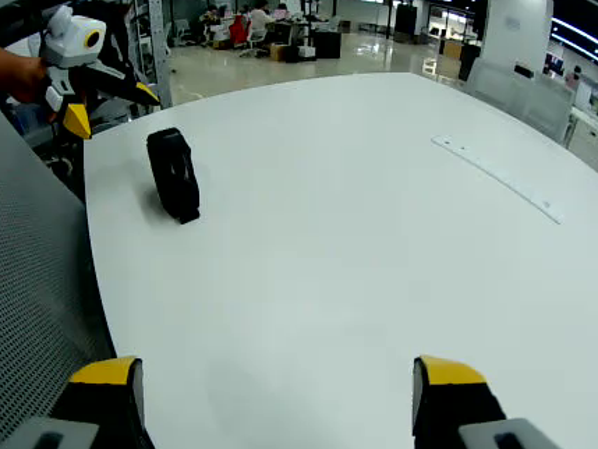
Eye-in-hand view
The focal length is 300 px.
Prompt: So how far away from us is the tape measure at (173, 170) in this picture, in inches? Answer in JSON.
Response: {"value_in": 11.7}

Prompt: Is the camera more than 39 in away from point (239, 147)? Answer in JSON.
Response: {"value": false}

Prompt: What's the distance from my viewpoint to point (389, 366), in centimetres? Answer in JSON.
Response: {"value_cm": 20.3}

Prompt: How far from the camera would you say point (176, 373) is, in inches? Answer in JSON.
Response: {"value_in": 7.4}

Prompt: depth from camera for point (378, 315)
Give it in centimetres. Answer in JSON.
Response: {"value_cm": 23.8}

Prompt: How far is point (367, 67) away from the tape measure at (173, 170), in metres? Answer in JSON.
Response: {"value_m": 4.452}

